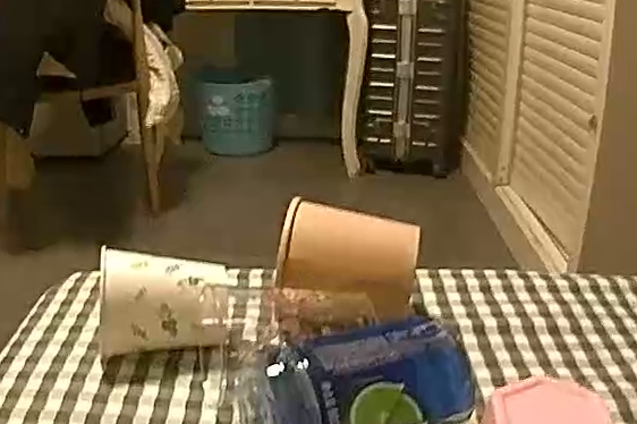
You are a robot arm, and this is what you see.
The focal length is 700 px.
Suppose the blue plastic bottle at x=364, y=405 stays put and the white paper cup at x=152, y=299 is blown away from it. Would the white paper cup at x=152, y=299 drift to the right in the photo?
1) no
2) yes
1

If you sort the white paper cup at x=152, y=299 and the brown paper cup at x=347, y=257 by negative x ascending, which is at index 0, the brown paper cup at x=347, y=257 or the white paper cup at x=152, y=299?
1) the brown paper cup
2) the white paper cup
1

